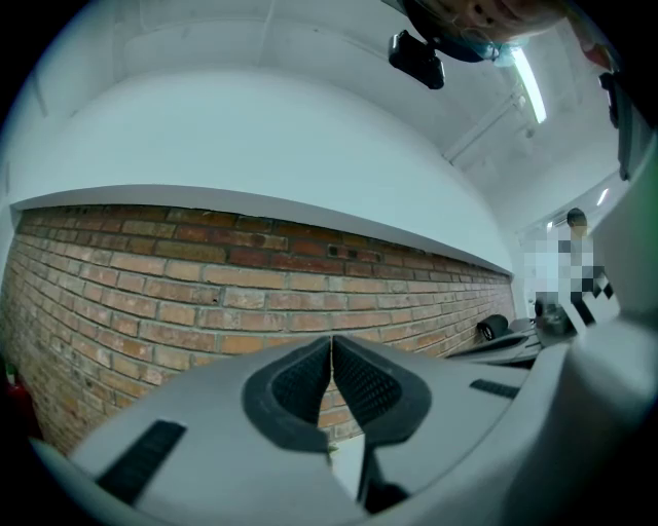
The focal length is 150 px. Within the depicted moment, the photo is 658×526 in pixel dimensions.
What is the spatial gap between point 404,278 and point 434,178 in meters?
0.799

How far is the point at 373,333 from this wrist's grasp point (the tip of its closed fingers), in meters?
0.421

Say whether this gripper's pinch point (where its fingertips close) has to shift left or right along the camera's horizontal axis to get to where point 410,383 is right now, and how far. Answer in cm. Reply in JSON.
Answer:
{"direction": "right", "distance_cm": 2.6}

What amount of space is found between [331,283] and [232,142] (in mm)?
525

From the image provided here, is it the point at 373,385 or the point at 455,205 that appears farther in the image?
the point at 455,205

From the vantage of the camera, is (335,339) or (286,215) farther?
(286,215)

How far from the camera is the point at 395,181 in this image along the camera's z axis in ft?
1.922

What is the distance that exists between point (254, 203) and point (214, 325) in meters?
0.318

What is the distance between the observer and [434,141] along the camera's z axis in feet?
4.732

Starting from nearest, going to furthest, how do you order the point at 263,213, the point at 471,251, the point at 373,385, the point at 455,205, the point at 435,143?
the point at 373,385
the point at 263,213
the point at 471,251
the point at 455,205
the point at 435,143

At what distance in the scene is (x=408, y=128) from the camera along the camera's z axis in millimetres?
1193

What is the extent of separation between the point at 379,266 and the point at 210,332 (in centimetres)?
56.9

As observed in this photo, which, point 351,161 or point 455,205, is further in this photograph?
point 455,205

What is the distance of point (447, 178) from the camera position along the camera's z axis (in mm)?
1044

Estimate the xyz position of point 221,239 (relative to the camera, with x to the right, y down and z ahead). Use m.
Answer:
(-0.307, -0.064, 0.385)

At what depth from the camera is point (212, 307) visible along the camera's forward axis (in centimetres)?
32.5

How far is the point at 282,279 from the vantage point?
0.419 meters

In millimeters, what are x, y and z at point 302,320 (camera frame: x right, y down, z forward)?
(-74, 156, 402)

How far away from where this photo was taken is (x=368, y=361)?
0.074m

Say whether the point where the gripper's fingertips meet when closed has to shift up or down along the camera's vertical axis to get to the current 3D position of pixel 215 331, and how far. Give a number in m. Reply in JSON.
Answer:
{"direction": "down", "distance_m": 0.115}

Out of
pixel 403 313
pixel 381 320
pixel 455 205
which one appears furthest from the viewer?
pixel 455 205

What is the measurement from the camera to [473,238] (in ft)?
2.672

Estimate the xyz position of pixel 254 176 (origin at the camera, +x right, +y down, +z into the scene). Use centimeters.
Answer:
(-18.8, -21.6, 33.5)

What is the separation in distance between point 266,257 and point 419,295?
24.28 inches

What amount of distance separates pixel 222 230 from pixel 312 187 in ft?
0.934

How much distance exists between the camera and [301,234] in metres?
0.487

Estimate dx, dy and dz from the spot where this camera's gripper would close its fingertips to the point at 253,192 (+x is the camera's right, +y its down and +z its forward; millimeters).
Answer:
(-185, -215, 210)
